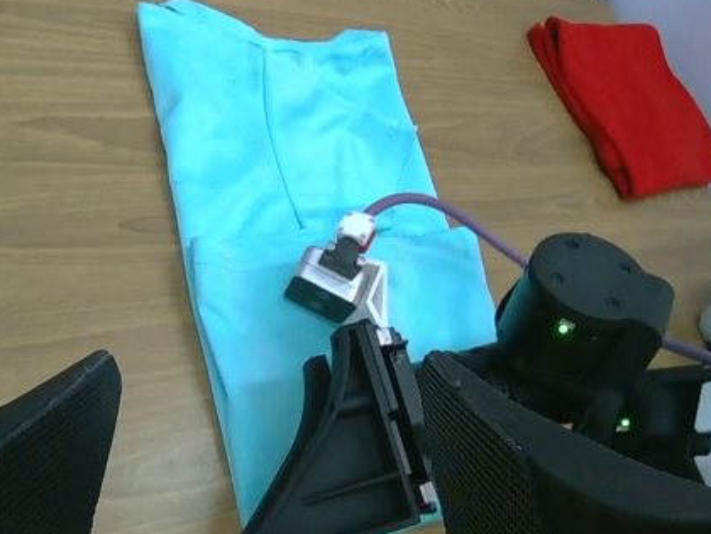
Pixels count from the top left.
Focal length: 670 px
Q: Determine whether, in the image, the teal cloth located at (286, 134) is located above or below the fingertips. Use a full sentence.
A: The teal cloth located at (286, 134) appears above the fingertips in the image.
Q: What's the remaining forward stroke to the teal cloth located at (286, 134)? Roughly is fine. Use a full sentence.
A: The approach depth from the fingertips to the teal cloth is about 31 cm.
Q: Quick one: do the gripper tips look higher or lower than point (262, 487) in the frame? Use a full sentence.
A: The gripper tips are higher in the frame.
